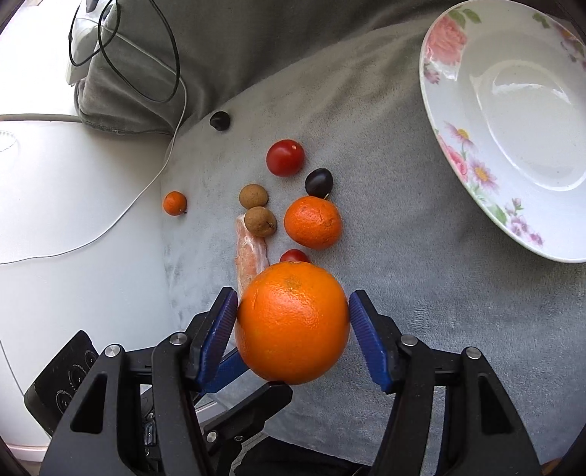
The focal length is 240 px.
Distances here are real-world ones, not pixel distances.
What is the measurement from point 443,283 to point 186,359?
14.8 cm

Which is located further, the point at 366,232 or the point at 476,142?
the point at 366,232

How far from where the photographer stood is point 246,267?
8.42 inches

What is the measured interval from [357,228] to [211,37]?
24.6 cm

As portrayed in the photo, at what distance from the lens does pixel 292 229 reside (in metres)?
0.163

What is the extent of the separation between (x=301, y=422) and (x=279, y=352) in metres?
0.188

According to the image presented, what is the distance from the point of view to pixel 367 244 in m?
0.163

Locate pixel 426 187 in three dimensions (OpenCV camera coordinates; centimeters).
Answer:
(8.8, -3.3, 13.4)

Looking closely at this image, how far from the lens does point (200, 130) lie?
29.5 centimetres

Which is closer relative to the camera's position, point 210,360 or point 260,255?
point 210,360

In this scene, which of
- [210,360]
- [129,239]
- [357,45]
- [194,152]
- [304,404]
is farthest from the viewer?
[129,239]

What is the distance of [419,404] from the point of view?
0.046 meters

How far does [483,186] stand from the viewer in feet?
0.298

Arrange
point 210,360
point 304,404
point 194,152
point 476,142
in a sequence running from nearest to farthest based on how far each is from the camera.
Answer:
point 210,360 → point 476,142 → point 304,404 → point 194,152

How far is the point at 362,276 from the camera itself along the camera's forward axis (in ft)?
0.546

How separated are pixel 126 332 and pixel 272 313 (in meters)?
0.395

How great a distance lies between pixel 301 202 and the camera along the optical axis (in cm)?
16.1

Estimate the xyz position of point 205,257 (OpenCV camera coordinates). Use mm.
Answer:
(-114, 25, 294)

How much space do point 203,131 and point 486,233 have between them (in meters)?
0.338

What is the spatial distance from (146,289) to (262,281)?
0.373m

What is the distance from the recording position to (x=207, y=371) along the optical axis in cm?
6.8

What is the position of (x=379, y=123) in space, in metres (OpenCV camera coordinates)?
(0.063, -0.083, 0.148)

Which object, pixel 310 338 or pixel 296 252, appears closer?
pixel 310 338
